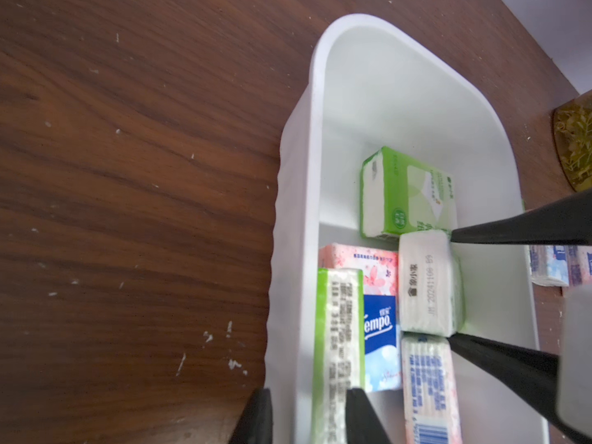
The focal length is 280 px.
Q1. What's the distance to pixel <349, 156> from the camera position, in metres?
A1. Its depth is about 0.192 meters.

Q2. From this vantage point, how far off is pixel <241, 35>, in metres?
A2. 0.182 meters, roughly.

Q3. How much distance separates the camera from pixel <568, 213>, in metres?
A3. That's 0.105 meters.

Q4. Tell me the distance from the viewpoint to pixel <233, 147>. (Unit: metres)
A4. Roughly 0.164 meters from the viewpoint.

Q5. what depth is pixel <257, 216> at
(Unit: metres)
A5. It's about 0.162 meters away.

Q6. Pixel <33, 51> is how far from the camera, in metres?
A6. Close to 0.132 meters.

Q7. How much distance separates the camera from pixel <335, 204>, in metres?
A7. I'd estimate 0.179 meters.

